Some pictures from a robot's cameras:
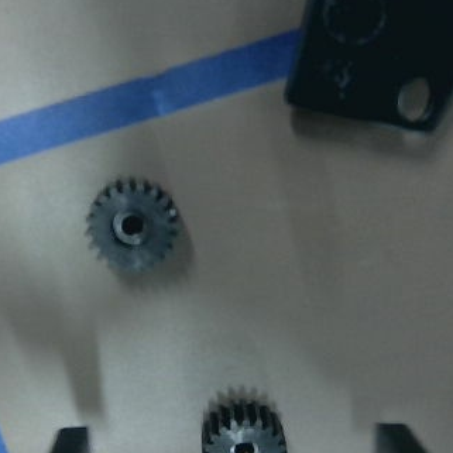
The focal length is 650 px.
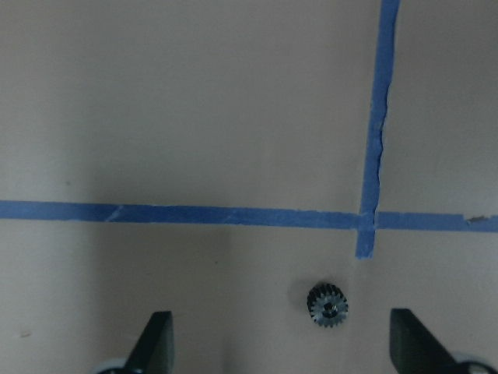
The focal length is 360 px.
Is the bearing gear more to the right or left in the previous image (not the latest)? Left
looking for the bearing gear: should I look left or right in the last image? Right
